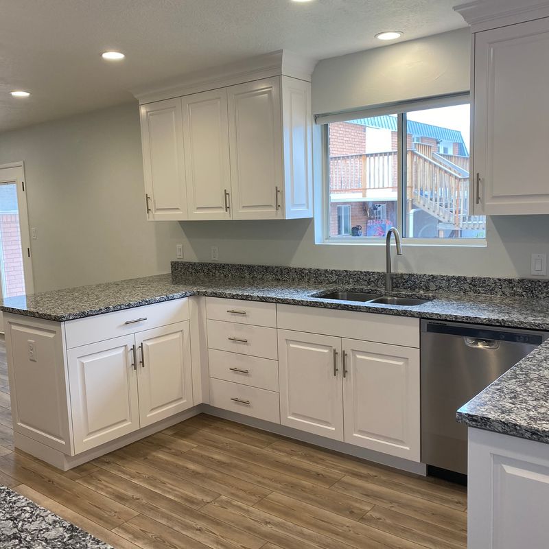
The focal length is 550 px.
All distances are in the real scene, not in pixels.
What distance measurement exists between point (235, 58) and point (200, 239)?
1.49 metres

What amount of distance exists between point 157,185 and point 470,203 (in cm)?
232

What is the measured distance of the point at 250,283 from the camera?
3752mm

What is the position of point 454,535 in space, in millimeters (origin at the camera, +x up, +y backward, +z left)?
(-1085, -2275, -749)

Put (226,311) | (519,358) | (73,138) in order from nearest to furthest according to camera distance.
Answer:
(519,358) → (226,311) → (73,138)

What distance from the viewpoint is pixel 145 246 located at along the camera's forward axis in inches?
186

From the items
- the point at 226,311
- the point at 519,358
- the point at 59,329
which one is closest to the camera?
the point at 519,358

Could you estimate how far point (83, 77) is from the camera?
12.0ft

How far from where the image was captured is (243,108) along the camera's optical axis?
352 cm

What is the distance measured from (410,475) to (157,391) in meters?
1.55

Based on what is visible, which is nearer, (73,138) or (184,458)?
(184,458)

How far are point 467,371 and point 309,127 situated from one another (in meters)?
1.87

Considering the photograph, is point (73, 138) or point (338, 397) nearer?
point (338, 397)

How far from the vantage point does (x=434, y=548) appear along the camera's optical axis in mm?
2193

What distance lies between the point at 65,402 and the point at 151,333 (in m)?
0.63

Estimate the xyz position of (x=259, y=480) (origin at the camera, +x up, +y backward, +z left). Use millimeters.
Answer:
(-1056, -2814, 76)

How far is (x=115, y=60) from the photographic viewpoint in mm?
3287

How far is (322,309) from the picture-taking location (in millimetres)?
2977

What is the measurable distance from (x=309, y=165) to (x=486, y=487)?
2.61 metres

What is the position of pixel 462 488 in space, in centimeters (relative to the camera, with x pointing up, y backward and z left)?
(-103, -264, -91)

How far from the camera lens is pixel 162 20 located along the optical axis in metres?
2.66

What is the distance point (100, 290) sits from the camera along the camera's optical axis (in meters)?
3.59
